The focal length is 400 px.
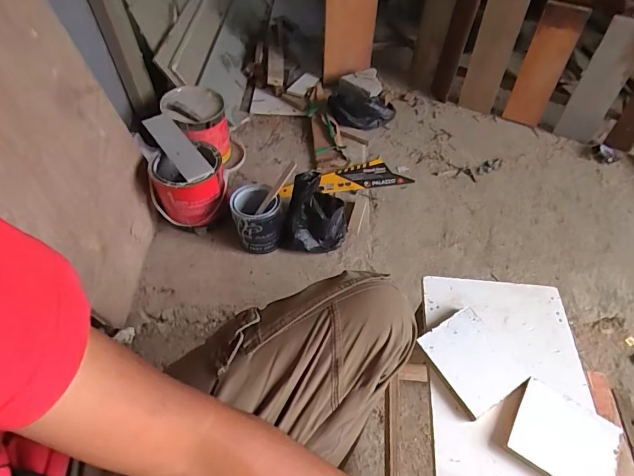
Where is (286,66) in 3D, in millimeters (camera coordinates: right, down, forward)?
(-106, -627, 1467)

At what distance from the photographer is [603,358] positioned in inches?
31.58

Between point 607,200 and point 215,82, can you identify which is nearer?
point 607,200

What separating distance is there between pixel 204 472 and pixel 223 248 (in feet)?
2.235

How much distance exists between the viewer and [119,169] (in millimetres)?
853

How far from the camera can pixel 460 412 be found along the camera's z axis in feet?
1.643

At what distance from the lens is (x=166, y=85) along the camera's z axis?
108.1 centimetres

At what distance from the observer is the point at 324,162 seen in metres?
1.113

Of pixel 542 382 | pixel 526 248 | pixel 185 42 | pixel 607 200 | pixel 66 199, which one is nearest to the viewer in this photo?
pixel 542 382

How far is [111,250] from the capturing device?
2.663 feet

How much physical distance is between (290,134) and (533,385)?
0.946 m

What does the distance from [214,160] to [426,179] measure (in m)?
0.569

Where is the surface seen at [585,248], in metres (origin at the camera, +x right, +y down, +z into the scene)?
(0.681, 0.027, 0.950)

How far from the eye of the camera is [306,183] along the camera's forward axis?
0.938 m

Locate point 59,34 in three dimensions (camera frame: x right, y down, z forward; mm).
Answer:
(-434, -345, 718)

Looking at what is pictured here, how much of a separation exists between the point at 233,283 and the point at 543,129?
3.525 feet

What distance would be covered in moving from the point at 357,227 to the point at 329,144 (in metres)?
0.320

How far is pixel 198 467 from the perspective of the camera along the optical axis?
0.312 m

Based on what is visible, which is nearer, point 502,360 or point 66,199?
point 502,360

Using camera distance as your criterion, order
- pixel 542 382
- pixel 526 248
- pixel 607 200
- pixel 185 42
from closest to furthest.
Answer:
pixel 542 382, pixel 526 248, pixel 607 200, pixel 185 42

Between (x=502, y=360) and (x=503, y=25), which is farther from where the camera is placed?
(x=503, y=25)

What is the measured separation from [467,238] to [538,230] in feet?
0.639

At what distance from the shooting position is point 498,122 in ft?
4.178
